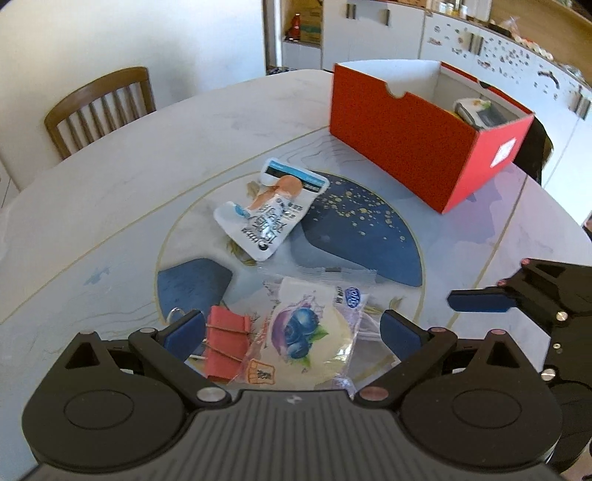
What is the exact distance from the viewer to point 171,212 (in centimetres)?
28.5

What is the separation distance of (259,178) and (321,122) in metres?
0.191

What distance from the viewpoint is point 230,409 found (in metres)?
0.054

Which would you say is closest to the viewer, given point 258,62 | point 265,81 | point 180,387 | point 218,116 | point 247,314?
point 180,387

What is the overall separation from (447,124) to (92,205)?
0.433m

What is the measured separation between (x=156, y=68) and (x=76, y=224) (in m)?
0.969

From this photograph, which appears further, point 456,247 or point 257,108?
point 257,108

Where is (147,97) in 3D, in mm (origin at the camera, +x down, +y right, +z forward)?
(-595, -581, 879)

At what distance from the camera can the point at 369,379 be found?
17.9 centimetres

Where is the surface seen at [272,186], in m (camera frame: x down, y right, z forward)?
(-0.064, -0.021, 0.288)

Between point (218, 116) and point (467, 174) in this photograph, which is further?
point (218, 116)

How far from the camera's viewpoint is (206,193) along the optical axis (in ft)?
0.998

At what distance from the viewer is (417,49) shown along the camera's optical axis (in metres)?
1.517

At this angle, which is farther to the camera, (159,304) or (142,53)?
(142,53)

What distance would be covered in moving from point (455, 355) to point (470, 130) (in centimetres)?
21.7

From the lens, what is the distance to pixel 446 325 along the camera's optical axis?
201mm

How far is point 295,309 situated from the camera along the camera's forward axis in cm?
16.9

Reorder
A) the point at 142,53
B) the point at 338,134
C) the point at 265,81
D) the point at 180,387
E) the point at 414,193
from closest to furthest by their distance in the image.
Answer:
the point at 180,387
the point at 414,193
the point at 338,134
the point at 265,81
the point at 142,53

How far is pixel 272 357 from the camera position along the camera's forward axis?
0.502ft

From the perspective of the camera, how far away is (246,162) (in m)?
0.340

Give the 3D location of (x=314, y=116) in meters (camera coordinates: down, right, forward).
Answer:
(-0.216, 0.036, 0.424)

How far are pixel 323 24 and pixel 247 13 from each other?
5.007 ft

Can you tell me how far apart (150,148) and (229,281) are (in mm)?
288
